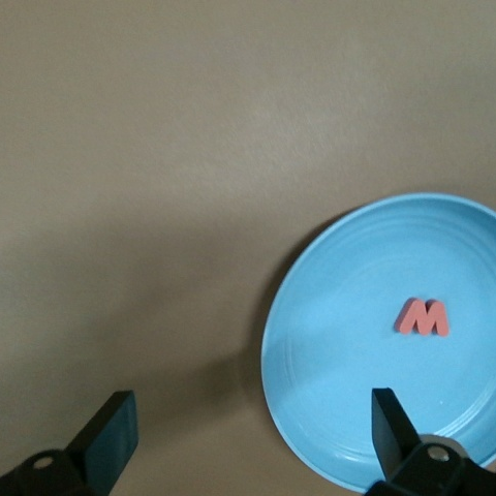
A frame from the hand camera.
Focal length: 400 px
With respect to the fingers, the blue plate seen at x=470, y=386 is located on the right.
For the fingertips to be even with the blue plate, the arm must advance 0.109 m.
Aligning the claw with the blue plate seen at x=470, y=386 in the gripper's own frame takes 0.145 m right and 0.050 m down.
